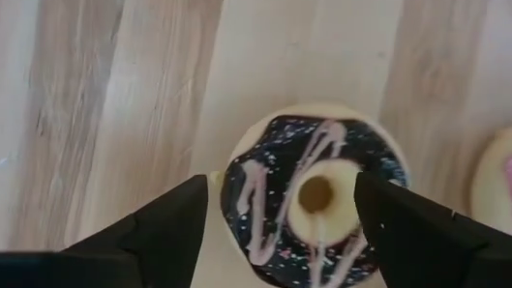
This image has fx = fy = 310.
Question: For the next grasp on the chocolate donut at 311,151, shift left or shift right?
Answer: Right.

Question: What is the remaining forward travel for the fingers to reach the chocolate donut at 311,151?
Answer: Around 19 millimeters.

